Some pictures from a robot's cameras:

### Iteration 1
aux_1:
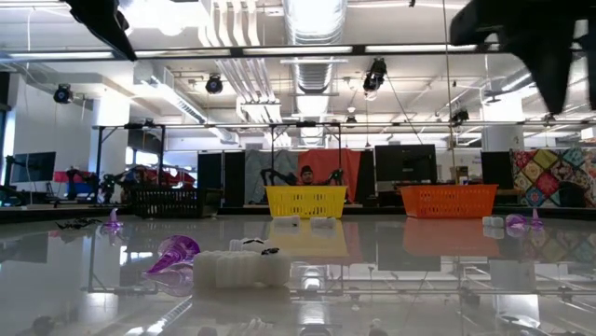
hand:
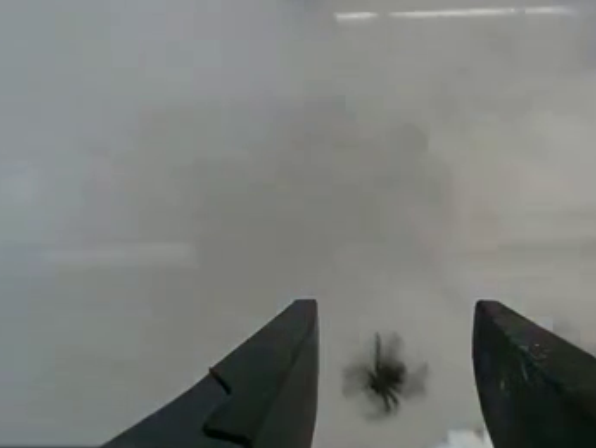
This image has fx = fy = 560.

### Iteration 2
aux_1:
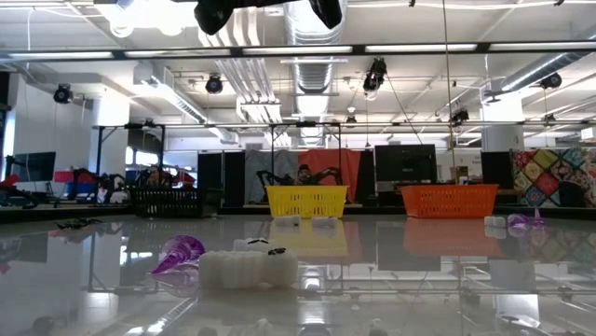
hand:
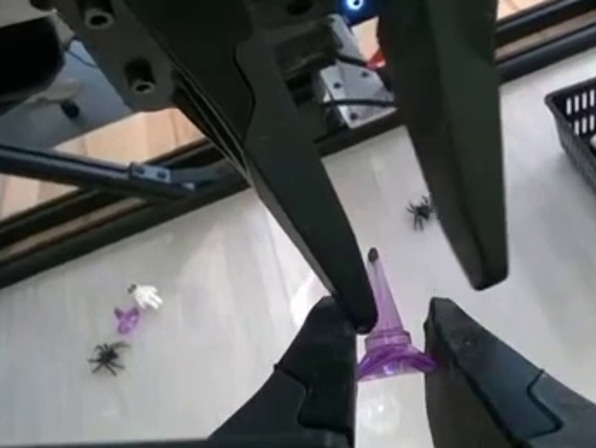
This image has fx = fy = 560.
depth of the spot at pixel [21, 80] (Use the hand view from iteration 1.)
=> About 20.8 cm.
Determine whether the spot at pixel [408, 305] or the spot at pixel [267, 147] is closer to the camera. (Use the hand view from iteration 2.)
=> I'd say the spot at pixel [267, 147].
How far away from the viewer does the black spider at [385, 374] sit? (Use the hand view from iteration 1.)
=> Its depth is about 22.4 cm.
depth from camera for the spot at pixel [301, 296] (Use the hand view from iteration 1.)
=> Maybe 21.9 cm.
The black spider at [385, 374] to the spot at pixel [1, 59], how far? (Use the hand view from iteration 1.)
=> roughly 18.3 cm
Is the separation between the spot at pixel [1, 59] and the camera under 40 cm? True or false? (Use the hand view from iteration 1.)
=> true
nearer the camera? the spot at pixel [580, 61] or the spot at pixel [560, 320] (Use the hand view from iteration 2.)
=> Going with the spot at pixel [560, 320].
